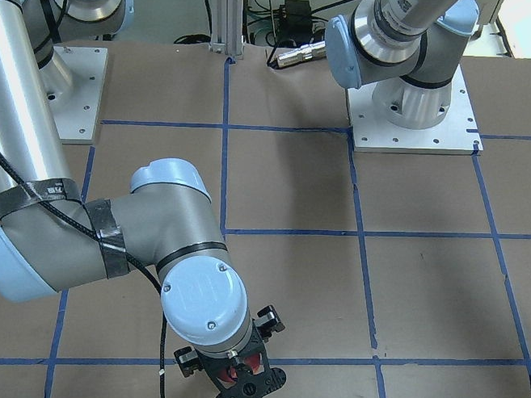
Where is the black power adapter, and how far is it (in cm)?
(294, 21), 223.4 cm
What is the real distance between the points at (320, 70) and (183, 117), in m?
0.30
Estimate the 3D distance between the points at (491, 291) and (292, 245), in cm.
34.2
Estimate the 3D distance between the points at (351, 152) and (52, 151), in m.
0.66
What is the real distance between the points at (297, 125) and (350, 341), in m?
0.46
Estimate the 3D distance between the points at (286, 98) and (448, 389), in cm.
64.5
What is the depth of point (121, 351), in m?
0.85
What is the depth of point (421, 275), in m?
0.94
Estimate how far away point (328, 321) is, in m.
0.90
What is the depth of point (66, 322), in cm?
87.4
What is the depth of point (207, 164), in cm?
103.7
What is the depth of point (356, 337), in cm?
88.2
